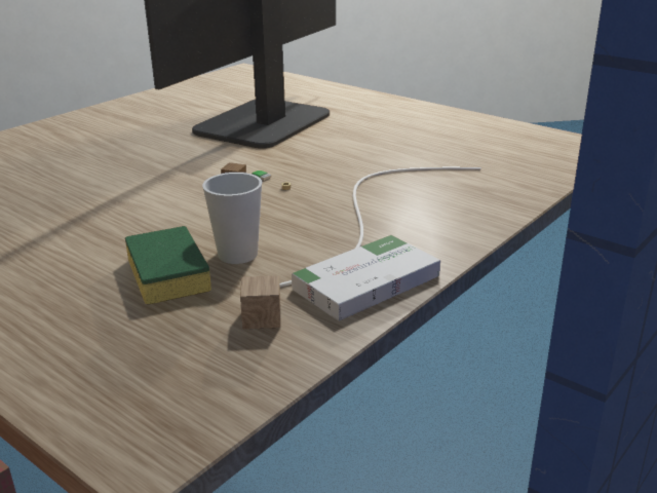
**Question:** Which of the monitor located at [230, 39] and the box located at [364, 276] is the camera farther from?
**Answer:** The monitor is the more distant one.

**Question:** Depth difference? the cup located at [234, 215] vs. point [613, 453]. (in centimetres)
**Answer:** That's about 57.9 cm.

**Question:** Which is the far one, point [106, 475] or point [166, 248]?
**Answer:** Point [166, 248] is more distant.

**Question:** Given point [255, 55] and point [385, 330], return the one closer to the camera.
**Answer:** Point [385, 330] is the nearer one.

